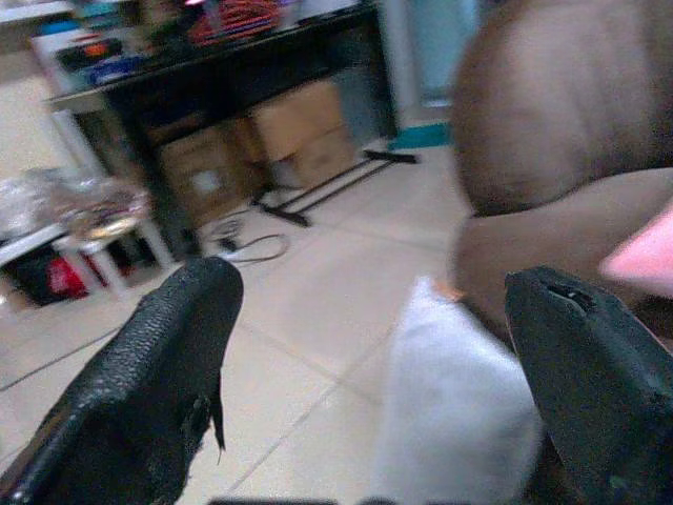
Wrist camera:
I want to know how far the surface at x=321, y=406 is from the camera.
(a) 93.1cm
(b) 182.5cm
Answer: a
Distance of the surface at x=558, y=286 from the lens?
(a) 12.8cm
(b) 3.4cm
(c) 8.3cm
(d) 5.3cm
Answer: c
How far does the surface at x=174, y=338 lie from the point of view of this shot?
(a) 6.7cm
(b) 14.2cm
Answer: a
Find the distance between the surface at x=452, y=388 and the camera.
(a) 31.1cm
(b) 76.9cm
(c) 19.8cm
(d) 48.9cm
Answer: d
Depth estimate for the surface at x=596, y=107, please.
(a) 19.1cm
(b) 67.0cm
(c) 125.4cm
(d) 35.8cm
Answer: b
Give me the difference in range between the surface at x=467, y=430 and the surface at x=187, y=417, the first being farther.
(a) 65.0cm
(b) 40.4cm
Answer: b
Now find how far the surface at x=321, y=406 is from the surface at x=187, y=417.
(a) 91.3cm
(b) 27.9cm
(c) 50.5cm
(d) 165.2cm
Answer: a
